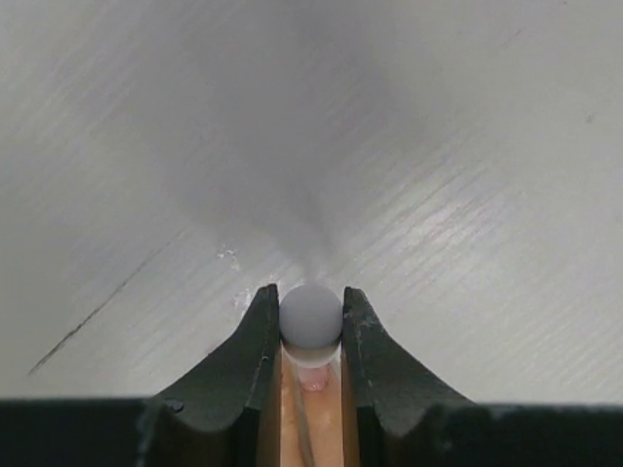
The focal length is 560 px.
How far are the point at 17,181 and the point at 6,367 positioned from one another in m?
0.07

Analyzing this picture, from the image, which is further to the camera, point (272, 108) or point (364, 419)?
point (272, 108)

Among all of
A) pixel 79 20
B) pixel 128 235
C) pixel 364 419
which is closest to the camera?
pixel 364 419

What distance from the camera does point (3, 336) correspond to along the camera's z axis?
0.18 meters

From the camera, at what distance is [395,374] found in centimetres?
8.8

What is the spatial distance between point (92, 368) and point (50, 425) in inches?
6.44

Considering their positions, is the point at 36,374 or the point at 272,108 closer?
the point at 272,108

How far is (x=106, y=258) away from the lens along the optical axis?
170mm

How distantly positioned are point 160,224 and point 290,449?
0.271ft

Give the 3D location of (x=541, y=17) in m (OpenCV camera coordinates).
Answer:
(0.062, -0.058, 0.148)

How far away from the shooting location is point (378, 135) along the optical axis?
158mm

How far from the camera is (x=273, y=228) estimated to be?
16.7cm

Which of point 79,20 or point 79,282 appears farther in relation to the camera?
point 79,282

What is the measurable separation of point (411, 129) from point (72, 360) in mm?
131

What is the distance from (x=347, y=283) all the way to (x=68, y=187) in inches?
3.45

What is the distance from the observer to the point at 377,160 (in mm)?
161

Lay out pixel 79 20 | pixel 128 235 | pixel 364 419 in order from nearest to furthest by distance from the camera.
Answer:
pixel 364 419 → pixel 79 20 → pixel 128 235

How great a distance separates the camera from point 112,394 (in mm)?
188

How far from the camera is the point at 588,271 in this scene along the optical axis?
17.4cm

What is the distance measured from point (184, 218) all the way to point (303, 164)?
0.04 m

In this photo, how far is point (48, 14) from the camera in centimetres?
14.5

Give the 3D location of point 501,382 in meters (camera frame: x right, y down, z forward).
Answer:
(0.065, 0.051, 0.189)

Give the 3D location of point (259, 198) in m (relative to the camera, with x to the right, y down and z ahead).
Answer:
(-0.015, -0.010, 0.164)
